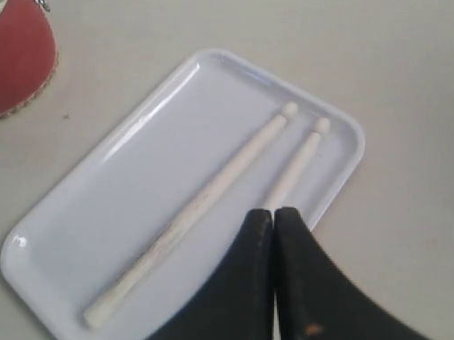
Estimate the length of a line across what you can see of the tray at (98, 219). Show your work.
Real size ≈ 26.5 cm
Edge pixels: (53, 334), (302, 92)
Size in pixels = √((302 - 53)² + (334 - 92)²) = 347 px
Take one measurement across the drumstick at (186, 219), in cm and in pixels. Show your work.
Real size ≈ 23.2 cm
Edge pixels: (86, 324), (296, 105)
Size in pixels = √((296 - 86)² + (324 - 105)²) = 303 px
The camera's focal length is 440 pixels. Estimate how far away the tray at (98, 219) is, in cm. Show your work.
Depth = focal length × real size / size in pixels = 440 × 26.5 / 347 = 33.6 cm
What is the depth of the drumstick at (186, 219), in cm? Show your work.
Depth = focal length × real size / size in pixels = 440 × 23.2 / 303 = 33.7 cm
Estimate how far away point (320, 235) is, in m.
0.33
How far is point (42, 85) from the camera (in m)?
0.43
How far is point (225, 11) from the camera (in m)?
0.47
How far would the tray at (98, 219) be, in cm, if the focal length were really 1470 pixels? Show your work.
Depth = focal length × real size / size in pixels = 1470 × 26.5 / 347 = 112.3 cm
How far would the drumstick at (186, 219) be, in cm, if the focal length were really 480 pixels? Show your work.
Depth = focal length × real size / size in pixels = 480 × 23.2 / 303 = 36.8 cm
